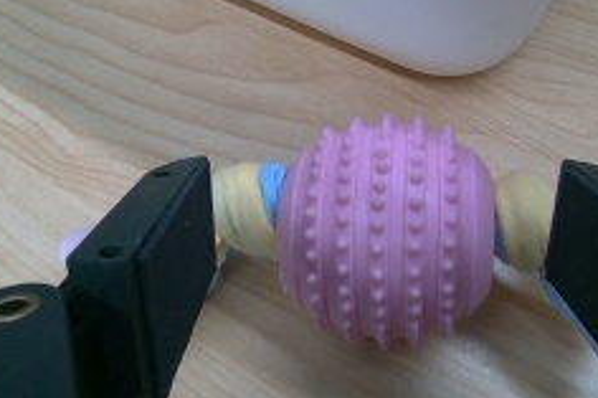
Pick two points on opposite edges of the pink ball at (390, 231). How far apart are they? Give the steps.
Actual span ≈ 4.7 cm
Edges: (277, 231), (492, 231)
Span in pixels = 492 - 277 = 215 px
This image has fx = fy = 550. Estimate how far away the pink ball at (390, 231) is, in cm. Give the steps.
Distance from the camera = focal length · actual span / span in pixels = 550 · 4.7 / 215 = 12.0 cm
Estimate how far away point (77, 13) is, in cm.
21.5
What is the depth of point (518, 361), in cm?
14.9
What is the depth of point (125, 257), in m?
0.070
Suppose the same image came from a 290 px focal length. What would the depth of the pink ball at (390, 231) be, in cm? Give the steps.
Distance from the camera = focal length · actual span / span in pixels = 290 · 4.7 / 215 = 6.3 cm
